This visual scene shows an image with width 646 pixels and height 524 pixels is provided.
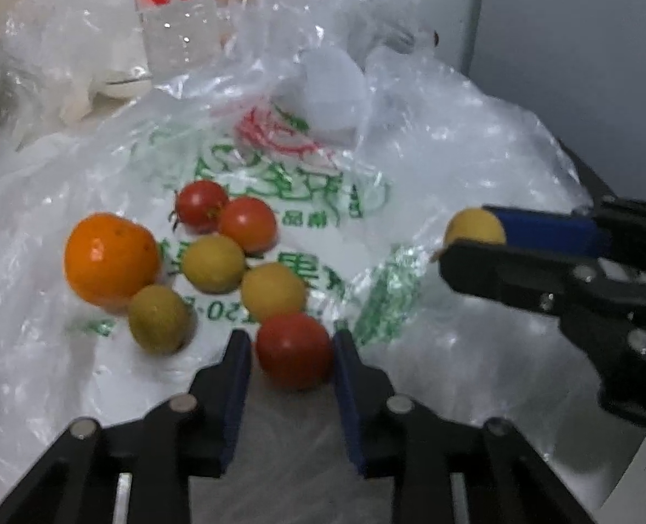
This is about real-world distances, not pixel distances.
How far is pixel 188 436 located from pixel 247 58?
0.649ft

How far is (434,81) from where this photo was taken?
7.95 inches

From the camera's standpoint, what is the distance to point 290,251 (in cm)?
16.6

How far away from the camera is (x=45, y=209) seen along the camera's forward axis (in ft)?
0.40

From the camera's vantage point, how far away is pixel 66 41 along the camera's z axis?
0.16 meters

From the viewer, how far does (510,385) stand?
0.397ft

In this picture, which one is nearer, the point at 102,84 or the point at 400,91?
the point at 400,91

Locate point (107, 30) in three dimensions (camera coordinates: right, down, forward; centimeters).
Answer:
(-17.4, -19.7, 18.8)

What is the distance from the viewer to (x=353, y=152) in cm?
18.8

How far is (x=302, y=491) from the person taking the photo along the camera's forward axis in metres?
0.10

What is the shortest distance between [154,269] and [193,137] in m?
0.09

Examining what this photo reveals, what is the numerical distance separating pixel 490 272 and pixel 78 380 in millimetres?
160

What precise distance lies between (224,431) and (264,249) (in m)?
0.11

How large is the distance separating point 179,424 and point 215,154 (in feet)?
0.54

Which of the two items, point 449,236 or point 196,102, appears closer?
point 449,236

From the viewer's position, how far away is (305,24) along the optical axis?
17.4 cm

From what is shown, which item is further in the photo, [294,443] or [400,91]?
[400,91]

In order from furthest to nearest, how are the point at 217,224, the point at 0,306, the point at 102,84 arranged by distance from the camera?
the point at 102,84
the point at 217,224
the point at 0,306

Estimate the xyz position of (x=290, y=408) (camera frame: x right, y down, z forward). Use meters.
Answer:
(-0.011, 0.054, 0.115)

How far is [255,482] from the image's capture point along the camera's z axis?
9.6 cm

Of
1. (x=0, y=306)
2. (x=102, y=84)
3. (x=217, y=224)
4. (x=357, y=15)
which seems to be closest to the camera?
(x=0, y=306)

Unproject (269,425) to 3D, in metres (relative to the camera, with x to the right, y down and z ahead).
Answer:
(-0.018, 0.059, 0.110)

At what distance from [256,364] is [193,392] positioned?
4.5cm
